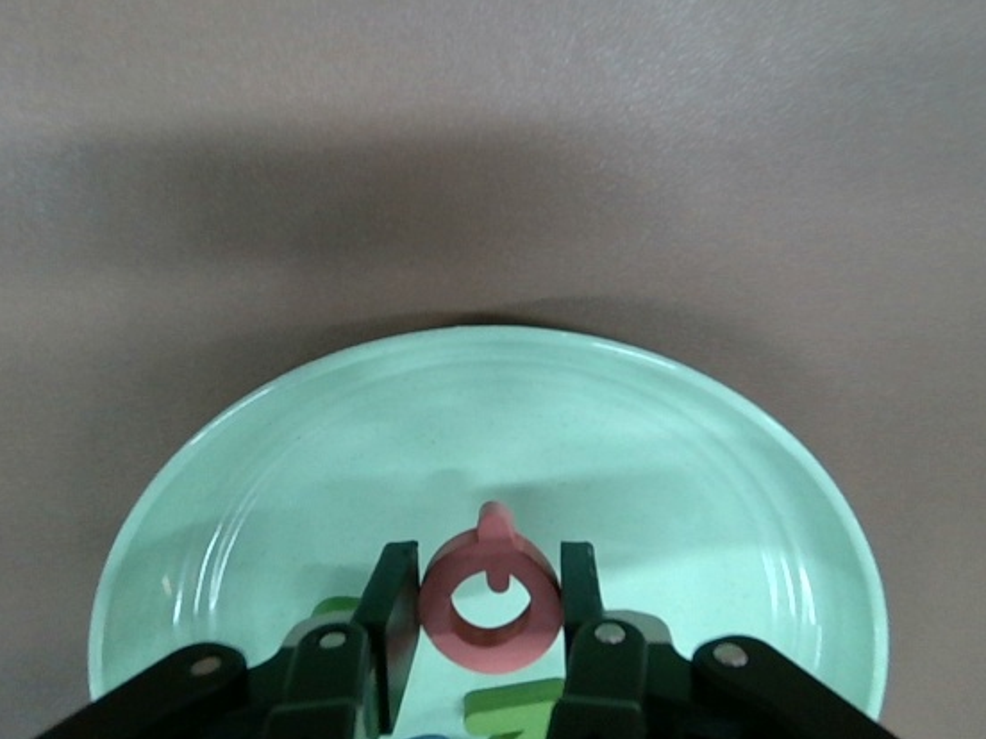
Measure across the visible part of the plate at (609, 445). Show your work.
Real span ≈ 16.6 cm
Edge pixels: (134, 506), (857, 525)
Apparent span = √((857 - 134)² + (525 - 506)²) = 723 px
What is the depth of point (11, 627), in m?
0.190
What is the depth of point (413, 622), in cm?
15.0
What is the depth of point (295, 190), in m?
0.162
